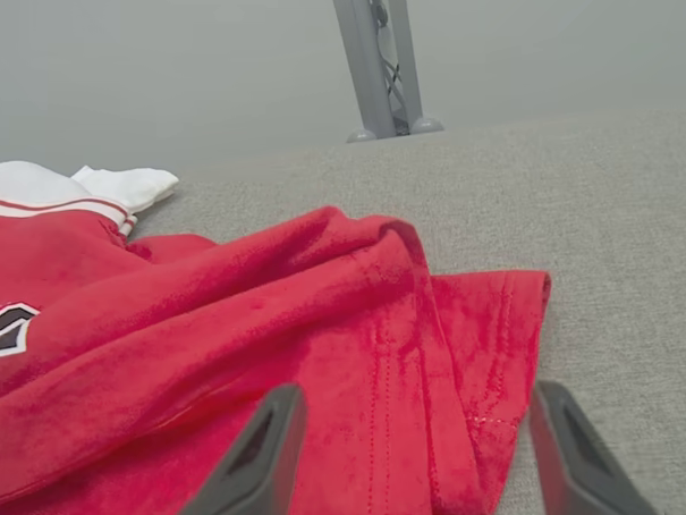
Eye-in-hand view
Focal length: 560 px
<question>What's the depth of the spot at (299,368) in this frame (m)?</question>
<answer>0.196</answer>
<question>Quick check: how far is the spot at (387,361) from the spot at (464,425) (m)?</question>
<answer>0.037</answer>
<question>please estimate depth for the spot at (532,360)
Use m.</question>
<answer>0.181</answer>
